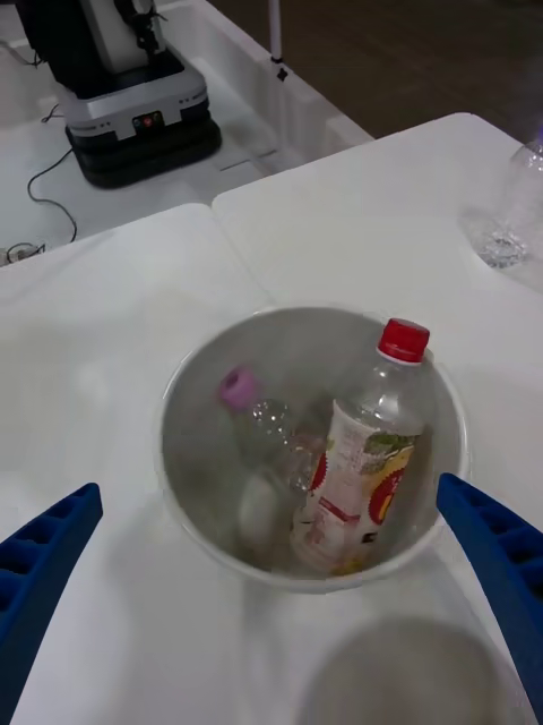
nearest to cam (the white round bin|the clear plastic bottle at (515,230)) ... The white round bin
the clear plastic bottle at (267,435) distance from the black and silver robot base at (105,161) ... 212 cm
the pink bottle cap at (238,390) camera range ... 37 cm
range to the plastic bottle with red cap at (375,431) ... 32 cm
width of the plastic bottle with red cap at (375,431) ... 6 cm
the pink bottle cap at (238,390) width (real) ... 3 cm
